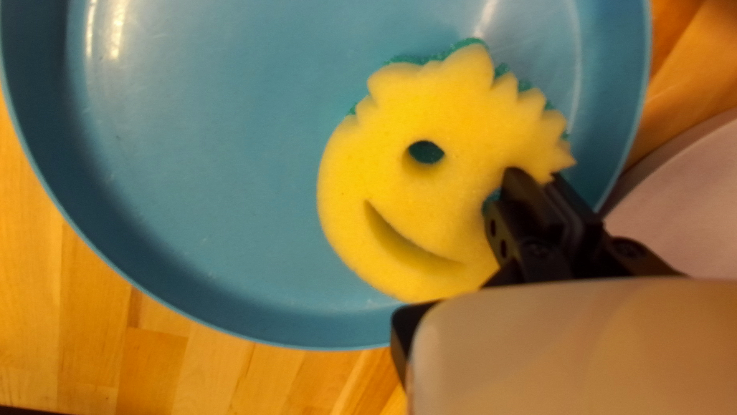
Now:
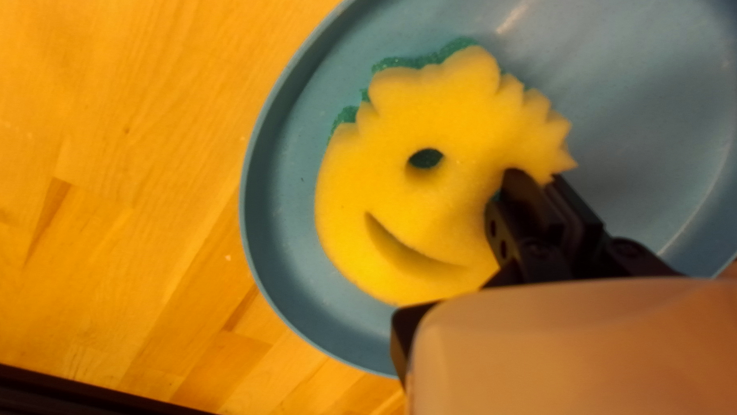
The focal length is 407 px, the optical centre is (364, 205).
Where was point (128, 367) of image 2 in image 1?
[57, 385]
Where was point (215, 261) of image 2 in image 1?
[83, 249]
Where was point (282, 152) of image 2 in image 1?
[82, 109]
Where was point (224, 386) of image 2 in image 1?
[161, 393]
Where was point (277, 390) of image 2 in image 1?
[219, 391]
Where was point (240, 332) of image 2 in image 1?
[147, 327]
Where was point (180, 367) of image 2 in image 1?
[107, 377]
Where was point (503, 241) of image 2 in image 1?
on the gripper
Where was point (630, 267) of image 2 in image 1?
on the gripper
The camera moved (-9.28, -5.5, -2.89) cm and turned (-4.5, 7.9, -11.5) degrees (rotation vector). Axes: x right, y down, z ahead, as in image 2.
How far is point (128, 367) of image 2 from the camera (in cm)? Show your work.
In image 1: (57, 385)
Lens distortion: small
Without the rotation = (57, 385) rotated by (4.5, -7.9, 11.5) degrees = (-63, 292)
Shift in x = -63 − 128 = -191 px
Pixels from centre = -63 − 364 = -427 px
Depth = (focal length × move right − pixels from centre × move ahead) / shift = (407 × (-9.28) − (-427) × (-2.89)) / (-191) = (-3776.96 − 1234.03) / (-191) = -5010.99 / (-191) = 26.2 cm
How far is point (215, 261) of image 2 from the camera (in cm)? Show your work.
In image 1: (83, 249)
Lens distortion: small
Without the rotation = (83, 249) rotated by (4.5, -7.9, 11.5) degrees = (-9, 151)
Shift in x = -9 − 215 = -224 px
Pixels from centre = -9 − 364 = -373 px
Depth = (focal length × move right − pixels from centre × move ahead) / shift = (407 × (-9.28) − (-373) × (-2.89)) / (-224) = (-3776.96 − 1077.97) / (-224) = -4854.93 / (-224) = 21.7 cm
